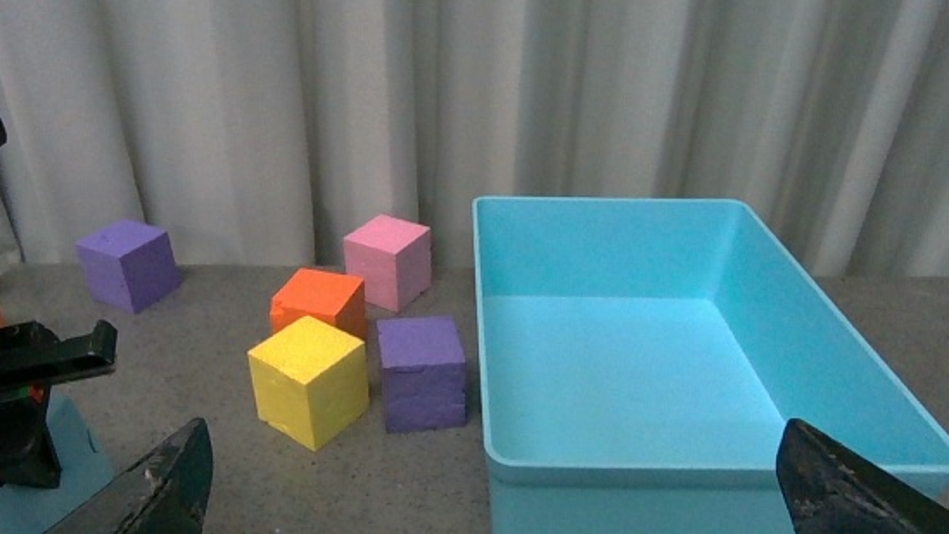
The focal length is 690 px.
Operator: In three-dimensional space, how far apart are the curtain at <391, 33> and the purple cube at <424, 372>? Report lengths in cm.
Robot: About 31.3 cm.
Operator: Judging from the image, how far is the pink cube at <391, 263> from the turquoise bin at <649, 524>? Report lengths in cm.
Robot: About 33.8 cm.
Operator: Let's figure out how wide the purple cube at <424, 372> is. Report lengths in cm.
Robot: About 5.9 cm.
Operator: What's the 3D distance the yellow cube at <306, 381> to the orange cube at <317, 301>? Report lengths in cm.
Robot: About 9.9 cm.
